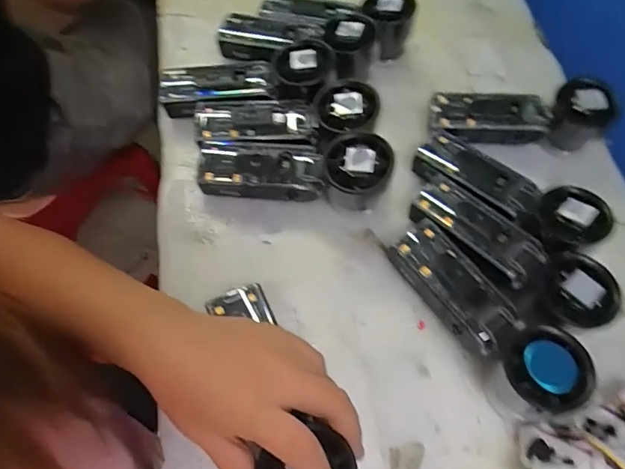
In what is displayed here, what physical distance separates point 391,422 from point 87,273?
0.237 metres

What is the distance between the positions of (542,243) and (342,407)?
0.211 meters

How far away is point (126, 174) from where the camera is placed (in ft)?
2.899

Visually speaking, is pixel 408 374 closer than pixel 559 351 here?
No

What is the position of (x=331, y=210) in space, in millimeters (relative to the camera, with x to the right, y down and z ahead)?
(17, -22, 413)

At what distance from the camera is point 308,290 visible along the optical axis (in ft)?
1.235

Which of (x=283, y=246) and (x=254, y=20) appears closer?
(x=283, y=246)

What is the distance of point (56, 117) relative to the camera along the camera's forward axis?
0.677 meters

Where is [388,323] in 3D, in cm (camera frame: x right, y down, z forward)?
(6.1, 7.1, 37.1)

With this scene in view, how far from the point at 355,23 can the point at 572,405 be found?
1.247 feet

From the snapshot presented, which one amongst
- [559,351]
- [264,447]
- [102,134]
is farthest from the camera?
[102,134]

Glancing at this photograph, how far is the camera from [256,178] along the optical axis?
39.5cm

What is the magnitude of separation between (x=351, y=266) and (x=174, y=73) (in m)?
0.266

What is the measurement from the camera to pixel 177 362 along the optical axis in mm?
279

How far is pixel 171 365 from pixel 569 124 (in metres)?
0.413

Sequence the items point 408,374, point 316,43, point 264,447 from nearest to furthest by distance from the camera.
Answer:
point 264,447 < point 408,374 < point 316,43

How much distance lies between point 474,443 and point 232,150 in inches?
11.99

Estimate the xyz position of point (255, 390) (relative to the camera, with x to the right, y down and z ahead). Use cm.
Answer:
(-3.2, 8.9, 26.4)

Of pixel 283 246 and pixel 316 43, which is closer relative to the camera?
pixel 283 246

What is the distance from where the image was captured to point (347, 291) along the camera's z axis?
38.0cm

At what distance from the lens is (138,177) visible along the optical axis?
895 mm

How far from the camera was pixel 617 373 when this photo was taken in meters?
0.362

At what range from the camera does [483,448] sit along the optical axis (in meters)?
0.329
